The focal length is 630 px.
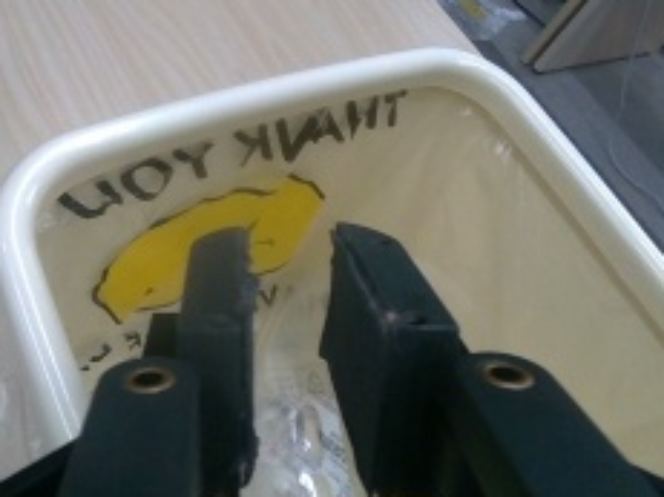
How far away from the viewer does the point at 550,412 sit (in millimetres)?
69

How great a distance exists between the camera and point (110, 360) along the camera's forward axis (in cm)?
23.5

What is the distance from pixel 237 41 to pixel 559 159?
254 millimetres

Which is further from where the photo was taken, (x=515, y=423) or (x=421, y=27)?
(x=421, y=27)

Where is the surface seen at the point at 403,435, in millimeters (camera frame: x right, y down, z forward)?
(9, 24, 82)

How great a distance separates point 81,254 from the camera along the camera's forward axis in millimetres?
163

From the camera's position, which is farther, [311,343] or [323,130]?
[311,343]

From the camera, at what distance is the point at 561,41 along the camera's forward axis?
1608 millimetres

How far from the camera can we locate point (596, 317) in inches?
7.59

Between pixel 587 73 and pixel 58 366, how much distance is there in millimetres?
1872

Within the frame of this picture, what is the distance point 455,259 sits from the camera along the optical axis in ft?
0.739

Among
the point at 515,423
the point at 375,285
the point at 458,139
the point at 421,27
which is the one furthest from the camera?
the point at 421,27

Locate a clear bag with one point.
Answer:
(490, 234)

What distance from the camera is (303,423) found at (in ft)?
0.865

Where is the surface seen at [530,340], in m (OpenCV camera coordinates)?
(0.062, 0.029, 0.213)

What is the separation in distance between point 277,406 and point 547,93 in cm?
155.5

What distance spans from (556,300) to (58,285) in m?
0.147

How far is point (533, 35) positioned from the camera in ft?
5.724
